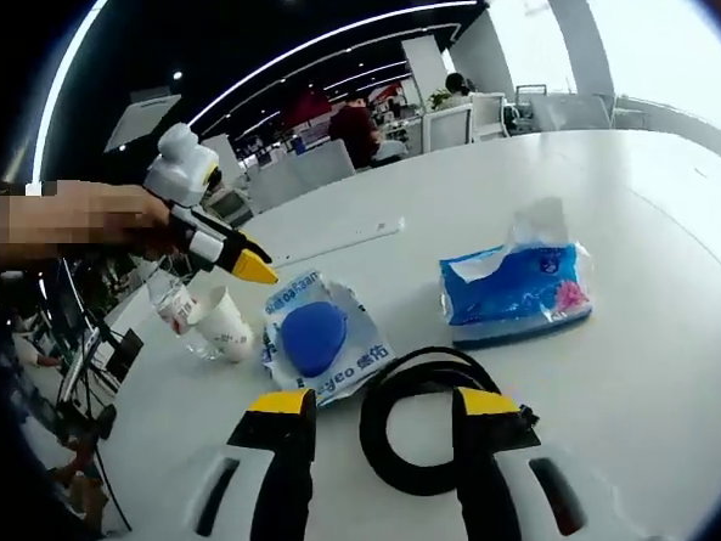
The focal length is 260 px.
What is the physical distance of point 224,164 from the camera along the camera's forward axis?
4118 mm

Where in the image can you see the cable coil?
(420, 427)

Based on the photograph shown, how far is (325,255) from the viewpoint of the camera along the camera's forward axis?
0.465m

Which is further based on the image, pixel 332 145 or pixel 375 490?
pixel 332 145

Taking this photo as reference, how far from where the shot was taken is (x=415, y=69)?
3736 mm

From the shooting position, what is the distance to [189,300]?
0.307 m

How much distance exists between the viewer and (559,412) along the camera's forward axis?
0.118m

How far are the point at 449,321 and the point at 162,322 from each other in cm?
77.3

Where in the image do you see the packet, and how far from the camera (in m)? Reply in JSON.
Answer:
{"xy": [362, 337], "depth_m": 0.243}

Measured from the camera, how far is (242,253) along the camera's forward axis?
25.8cm

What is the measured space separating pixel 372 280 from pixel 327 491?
0.846 feet

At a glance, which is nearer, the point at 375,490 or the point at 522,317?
the point at 375,490

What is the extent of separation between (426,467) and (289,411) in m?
0.112

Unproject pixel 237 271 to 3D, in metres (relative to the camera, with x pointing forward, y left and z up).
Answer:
(0.256, 0.134, -0.001)

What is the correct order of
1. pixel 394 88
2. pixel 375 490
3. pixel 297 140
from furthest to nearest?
pixel 394 88, pixel 297 140, pixel 375 490

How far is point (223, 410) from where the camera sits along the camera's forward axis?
243 millimetres

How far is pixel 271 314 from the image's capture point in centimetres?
33.6

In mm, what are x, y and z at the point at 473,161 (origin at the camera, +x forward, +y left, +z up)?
(649, -324, 323)

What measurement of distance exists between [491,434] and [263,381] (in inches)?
10.41
